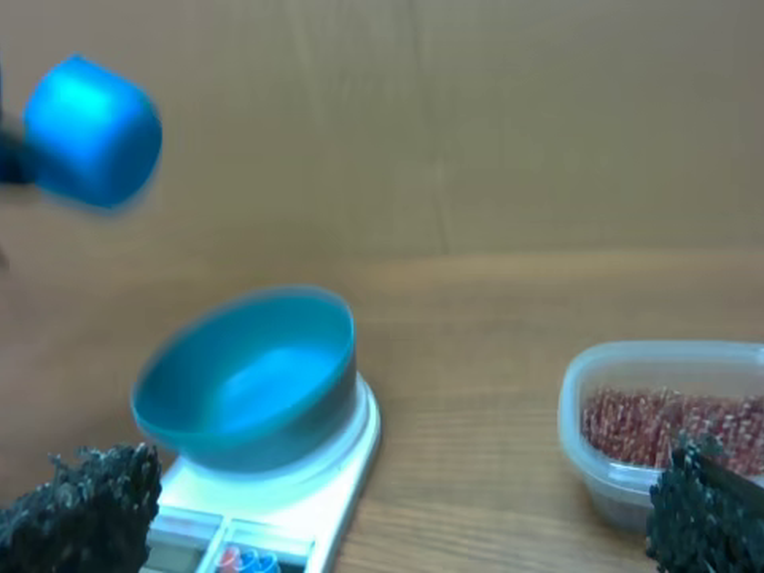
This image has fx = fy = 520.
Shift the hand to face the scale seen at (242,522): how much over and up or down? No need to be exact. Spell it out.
Left: five inches, then down: nine inches.

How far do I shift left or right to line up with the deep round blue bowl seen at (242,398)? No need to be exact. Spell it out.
Left: six inches.

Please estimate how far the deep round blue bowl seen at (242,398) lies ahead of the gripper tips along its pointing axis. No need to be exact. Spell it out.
Eleven inches.

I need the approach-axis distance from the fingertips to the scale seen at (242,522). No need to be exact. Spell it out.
Seven inches.

